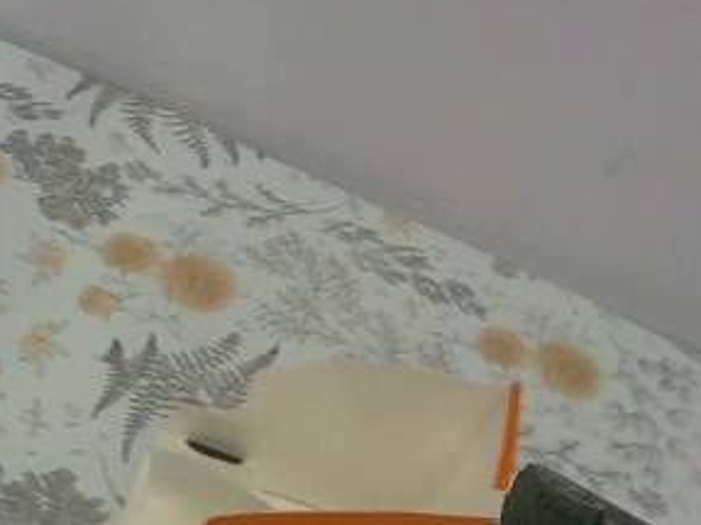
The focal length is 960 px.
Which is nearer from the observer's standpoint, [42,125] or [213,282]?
[213,282]

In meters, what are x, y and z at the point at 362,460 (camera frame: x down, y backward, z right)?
(0.084, -0.404, 0.005)

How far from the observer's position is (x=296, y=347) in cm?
50.8

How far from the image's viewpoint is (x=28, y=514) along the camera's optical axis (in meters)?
0.396

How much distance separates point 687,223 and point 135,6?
0.344m

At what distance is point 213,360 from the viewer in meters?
0.484

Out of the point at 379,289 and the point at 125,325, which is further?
the point at 379,289

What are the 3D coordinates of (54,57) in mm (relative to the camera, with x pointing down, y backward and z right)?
(-129, -606, -188)

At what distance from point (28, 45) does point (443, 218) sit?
28.3 centimetres

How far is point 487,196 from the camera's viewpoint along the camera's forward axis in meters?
0.597

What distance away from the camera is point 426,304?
21.97 inches

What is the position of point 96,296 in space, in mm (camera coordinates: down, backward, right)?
(18, -489, -132)

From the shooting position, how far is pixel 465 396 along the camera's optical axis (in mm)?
352

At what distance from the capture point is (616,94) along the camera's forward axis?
1.764 ft

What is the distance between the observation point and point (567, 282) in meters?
0.607

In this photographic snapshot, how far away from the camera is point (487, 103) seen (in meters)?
0.560

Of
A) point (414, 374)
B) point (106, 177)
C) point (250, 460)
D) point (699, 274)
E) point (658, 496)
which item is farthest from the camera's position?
point (699, 274)

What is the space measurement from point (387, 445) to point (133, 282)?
0.602ft

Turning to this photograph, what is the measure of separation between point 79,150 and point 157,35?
0.086 meters

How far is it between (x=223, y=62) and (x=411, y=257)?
0.162 metres

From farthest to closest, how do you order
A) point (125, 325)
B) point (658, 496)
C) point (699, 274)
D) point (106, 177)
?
point (699, 274) > point (106, 177) > point (658, 496) > point (125, 325)

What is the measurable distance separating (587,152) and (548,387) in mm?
133

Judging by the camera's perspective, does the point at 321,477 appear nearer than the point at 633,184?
Yes
